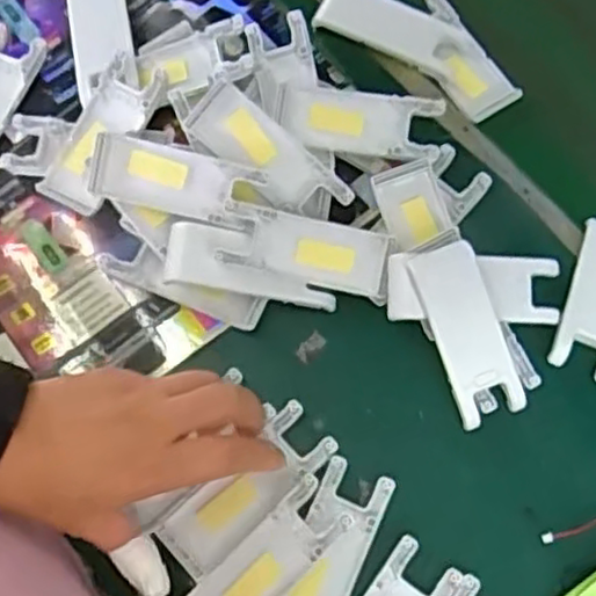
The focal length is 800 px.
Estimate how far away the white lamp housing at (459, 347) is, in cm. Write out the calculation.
Opposite edges: (452, 241), (514, 412)
Physical span ≈ 10.4 cm
Apparent span = √((514 - 452)² + (412 - 241)²) = 182 px
Distance = focal length × physical span / apparent span = 800 × 10.4 / 182 = 45.7 cm
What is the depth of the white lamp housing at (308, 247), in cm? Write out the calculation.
Opposite edges: (227, 212), (389, 249)
Physical span ≈ 9.9 cm
Apparent span = √((389 - 227)² + (249 - 212)²) = 166 px
Distance = focal length × physical span / apparent span = 800 × 9.9 / 166 = 47.7 cm
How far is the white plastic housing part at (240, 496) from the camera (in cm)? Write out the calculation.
Opposite edges: (189, 575), (332, 437)
Physical span ≈ 11.3 cm
Apparent span = √((332 - 189)² + (575 - 437)²) = 199 px
Distance = focal length × physical span / apparent span = 800 × 11.3 / 199 = 45.4 cm
